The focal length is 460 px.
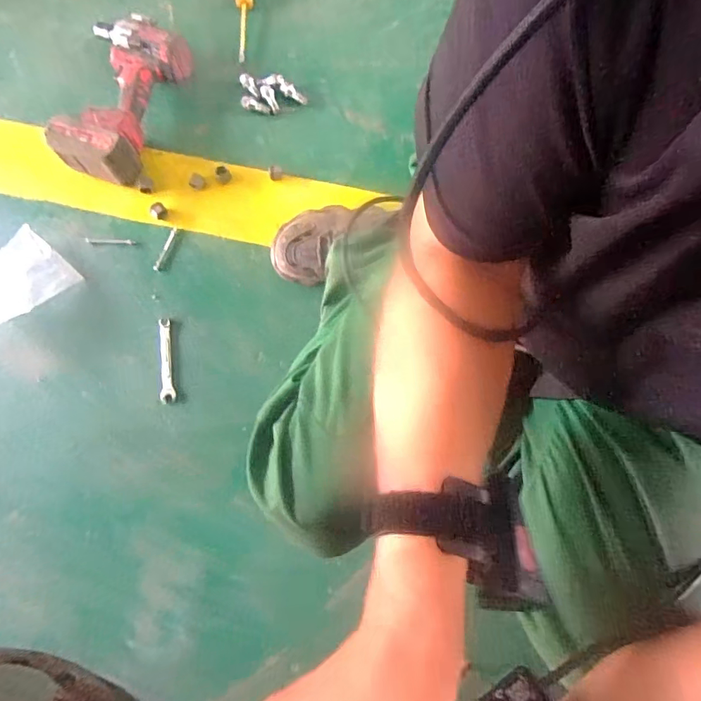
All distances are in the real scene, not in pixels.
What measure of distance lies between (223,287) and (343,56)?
0.45 m

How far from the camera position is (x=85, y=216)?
2.320ft

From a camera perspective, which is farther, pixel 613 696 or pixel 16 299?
pixel 16 299

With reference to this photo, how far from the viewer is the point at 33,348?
0.65 metres

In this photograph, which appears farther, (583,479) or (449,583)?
(583,479)

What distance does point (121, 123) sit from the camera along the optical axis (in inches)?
26.93

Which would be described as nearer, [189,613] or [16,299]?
[189,613]

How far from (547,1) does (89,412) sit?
68.3 cm

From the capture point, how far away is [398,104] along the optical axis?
742 mm

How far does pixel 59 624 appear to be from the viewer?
57.9 cm

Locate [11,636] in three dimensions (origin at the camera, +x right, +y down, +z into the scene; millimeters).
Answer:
(-428, 361, 578)

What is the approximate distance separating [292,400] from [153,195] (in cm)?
49.0

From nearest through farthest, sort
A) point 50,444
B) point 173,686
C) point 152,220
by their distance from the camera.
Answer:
point 173,686
point 50,444
point 152,220

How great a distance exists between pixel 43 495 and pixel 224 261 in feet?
1.32

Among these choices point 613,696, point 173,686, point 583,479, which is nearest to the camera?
point 613,696

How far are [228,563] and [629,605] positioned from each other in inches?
18.77

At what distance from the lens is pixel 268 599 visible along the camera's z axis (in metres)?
0.59

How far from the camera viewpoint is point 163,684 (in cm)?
56.1

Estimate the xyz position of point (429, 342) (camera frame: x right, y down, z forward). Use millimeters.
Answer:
(46, -5, 263)

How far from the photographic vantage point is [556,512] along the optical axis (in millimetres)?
333

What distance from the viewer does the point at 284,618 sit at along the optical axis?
0.58 meters

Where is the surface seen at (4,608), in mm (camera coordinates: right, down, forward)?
(-438, 327, 579)

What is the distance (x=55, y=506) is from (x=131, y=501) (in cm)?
9.9
